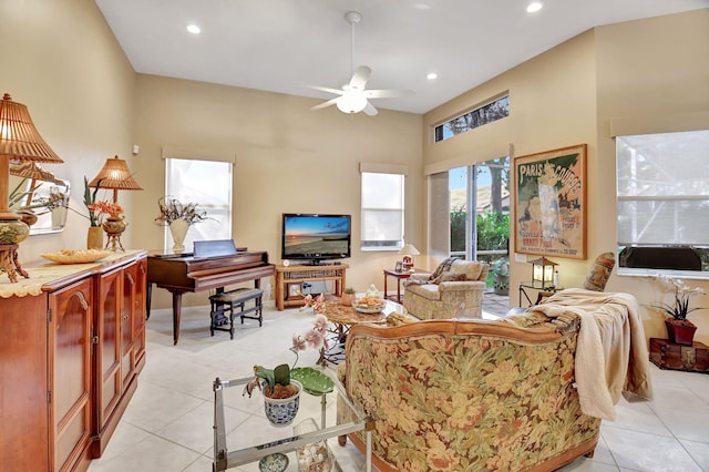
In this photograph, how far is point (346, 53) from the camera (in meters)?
4.23

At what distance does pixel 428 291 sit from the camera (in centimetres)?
440

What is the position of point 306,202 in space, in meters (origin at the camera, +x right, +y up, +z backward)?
(-0.84, 0.59, -5.75)

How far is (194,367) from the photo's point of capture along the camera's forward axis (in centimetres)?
316

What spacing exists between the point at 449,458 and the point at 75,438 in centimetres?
187

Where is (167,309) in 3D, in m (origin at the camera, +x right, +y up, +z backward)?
(-2.80, -1.11, -4.97)

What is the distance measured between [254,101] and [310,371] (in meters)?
4.79

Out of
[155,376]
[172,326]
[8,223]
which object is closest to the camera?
[8,223]

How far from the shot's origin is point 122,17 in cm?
352

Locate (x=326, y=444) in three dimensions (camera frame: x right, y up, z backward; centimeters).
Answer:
(-14, -104, -165)

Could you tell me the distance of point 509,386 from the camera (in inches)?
56.2

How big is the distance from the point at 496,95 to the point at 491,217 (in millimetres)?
1917

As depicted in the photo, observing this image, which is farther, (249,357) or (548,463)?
(249,357)

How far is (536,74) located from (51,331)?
17.1 feet

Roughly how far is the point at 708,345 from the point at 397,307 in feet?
10.1

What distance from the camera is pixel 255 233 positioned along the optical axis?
17.9 ft

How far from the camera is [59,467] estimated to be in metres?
1.54

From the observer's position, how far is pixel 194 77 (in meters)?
4.94

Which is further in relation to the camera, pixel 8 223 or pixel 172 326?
pixel 172 326

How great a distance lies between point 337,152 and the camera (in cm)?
594

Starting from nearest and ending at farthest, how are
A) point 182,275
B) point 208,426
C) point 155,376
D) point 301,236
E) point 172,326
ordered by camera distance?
point 208,426 < point 155,376 < point 182,275 < point 172,326 < point 301,236

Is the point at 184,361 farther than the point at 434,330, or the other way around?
the point at 184,361

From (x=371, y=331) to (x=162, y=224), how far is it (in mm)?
4553
